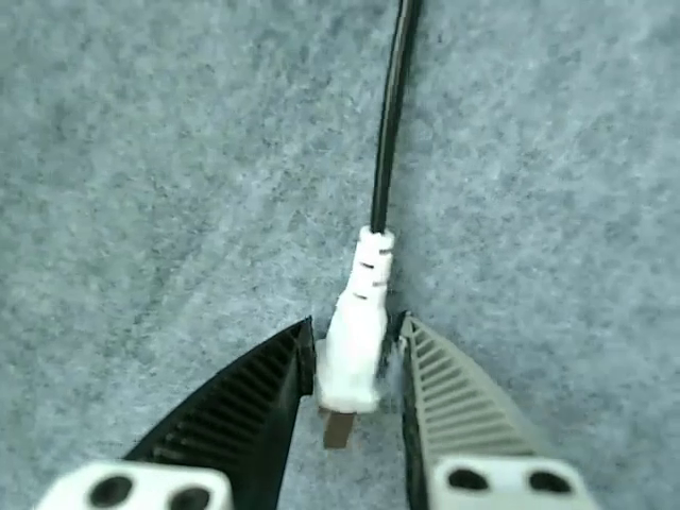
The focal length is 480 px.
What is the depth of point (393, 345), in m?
0.119
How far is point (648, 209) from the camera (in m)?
0.106
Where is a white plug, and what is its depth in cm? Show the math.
Location: (347, 358)
Endpoints: (345, 412), (363, 227)
Span in the image = sqrt((363 - 345)^2 + (412 - 227)^2) = 186 px
Real span ≈ 4.5 cm
Depth = focal length * real span / span in the image = 480 * 4.5 / 186 = 11.6 cm
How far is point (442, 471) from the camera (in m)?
0.074
